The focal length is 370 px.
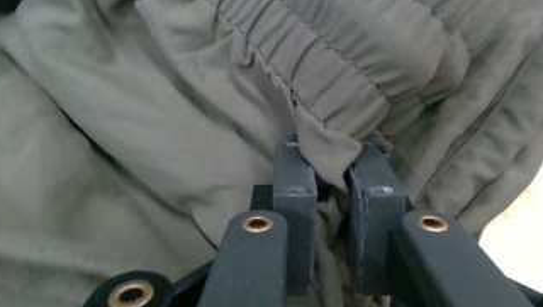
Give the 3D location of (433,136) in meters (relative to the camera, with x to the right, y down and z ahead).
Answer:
(0.046, -0.005, 0.102)

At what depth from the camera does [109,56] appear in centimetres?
13.9

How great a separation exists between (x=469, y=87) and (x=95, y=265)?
0.12 m

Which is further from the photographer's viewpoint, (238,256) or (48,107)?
(48,107)

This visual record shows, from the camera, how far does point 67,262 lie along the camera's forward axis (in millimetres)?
112

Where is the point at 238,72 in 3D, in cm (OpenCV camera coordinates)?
(-0.9, -2.4, 10.8)

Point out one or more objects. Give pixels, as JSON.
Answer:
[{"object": "elastic waistband", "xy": [341, 34]}]

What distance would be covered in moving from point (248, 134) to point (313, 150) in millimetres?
28

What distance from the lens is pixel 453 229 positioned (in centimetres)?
6.5

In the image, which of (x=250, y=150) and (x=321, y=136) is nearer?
(x=321, y=136)

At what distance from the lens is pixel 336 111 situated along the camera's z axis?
90 millimetres

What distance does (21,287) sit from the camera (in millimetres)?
116

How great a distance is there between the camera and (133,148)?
0.12 meters

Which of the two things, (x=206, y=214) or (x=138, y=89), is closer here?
(x=206, y=214)

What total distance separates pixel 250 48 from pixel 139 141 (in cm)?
4.8

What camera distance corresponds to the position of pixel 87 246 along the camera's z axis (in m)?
0.12

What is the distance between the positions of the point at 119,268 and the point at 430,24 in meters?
0.11

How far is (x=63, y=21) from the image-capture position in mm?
139
